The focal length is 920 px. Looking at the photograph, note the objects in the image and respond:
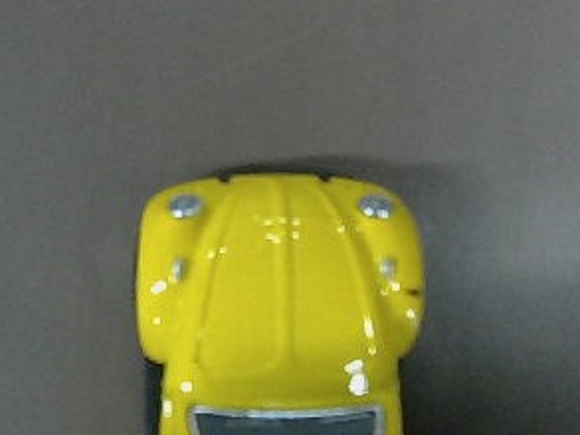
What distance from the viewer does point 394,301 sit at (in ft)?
0.49

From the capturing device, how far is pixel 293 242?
0.15m

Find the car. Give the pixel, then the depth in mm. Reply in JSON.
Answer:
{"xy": [278, 412], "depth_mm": 143}

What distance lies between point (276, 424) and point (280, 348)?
12 mm

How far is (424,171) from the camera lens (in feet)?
0.56

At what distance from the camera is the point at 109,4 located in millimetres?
164

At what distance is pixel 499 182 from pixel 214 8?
6.2 centimetres

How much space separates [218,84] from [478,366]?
0.07 metres

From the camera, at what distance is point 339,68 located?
0.17 m

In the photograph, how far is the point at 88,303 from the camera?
16.9cm

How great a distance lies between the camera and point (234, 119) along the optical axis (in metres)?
0.17

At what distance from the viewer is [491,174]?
0.17 m

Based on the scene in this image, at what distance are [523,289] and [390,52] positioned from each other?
5.1cm

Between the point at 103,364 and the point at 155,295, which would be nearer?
the point at 155,295

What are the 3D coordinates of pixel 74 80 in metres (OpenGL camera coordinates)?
(-0.039, 0.025, -0.165)

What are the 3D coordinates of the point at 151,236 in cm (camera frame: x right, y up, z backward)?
(-2.3, -0.3, -15.1)

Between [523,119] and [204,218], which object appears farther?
[523,119]
